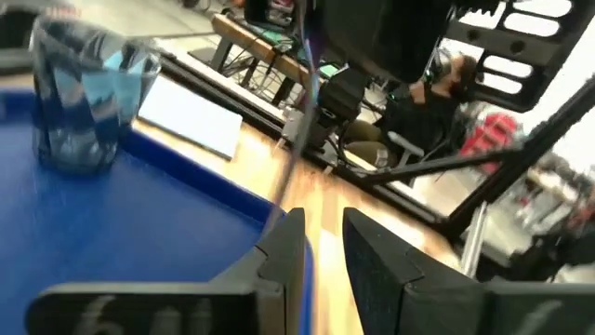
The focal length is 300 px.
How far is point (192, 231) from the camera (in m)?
0.30
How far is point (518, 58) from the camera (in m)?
0.15
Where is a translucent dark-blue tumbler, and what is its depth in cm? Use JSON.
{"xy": [83, 102], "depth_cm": 24.0}
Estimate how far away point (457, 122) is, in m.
1.93
